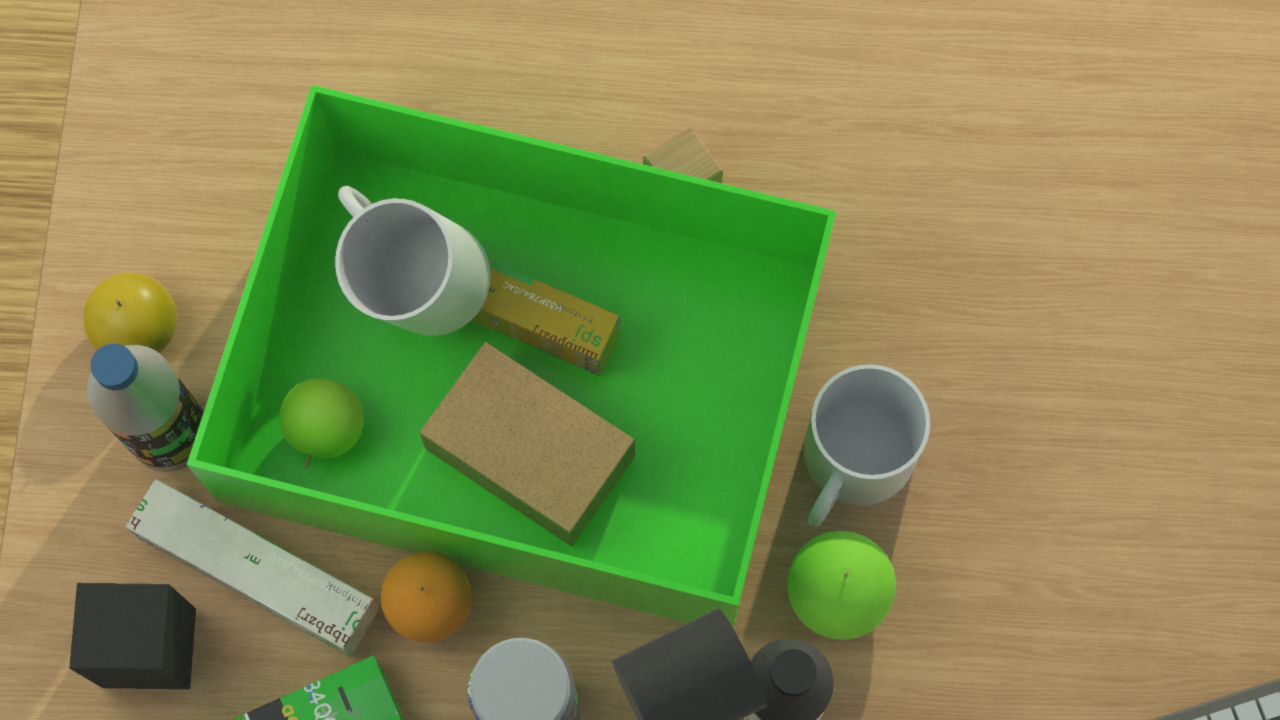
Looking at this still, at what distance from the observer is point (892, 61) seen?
1757mm

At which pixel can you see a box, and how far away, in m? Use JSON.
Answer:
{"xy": [253, 567], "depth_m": 1.599}

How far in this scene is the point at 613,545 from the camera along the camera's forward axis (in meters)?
1.64

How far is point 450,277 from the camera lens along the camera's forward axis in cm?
154.9

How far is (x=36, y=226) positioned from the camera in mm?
2511

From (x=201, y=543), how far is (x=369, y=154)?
337 mm

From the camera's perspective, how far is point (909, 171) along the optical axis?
5.677 ft

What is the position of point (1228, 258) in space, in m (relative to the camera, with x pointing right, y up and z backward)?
(0.460, 0.079, -1.709)

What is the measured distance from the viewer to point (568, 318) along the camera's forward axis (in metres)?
1.65

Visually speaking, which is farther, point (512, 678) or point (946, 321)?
point (946, 321)

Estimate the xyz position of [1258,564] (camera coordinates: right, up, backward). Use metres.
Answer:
(0.464, -0.153, -1.639)

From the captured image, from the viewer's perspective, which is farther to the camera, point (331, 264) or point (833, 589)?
point (331, 264)

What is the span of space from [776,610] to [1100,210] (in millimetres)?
411

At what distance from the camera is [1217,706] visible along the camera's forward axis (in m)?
1.59

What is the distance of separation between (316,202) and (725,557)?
0.42m

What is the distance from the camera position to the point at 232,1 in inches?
69.88

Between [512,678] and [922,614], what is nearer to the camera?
[512,678]

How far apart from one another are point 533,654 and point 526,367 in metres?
0.29
